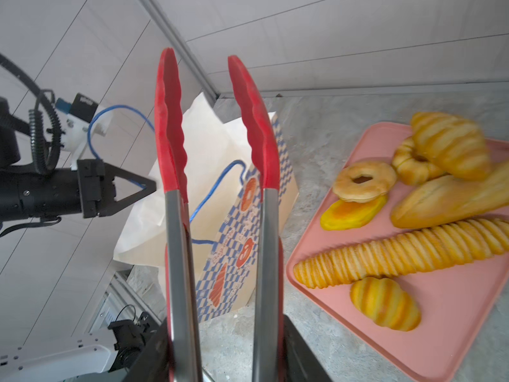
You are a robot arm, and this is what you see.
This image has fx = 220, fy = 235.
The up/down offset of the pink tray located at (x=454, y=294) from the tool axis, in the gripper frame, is 0.176 m down.
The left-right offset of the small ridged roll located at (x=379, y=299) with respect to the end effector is 0.233 m right.
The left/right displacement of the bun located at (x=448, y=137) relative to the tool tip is 0.328 m right.
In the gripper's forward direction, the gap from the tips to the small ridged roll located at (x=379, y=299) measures 0.174 m.
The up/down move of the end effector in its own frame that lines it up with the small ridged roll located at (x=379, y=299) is 0.187 m down.
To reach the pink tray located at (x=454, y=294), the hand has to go right.
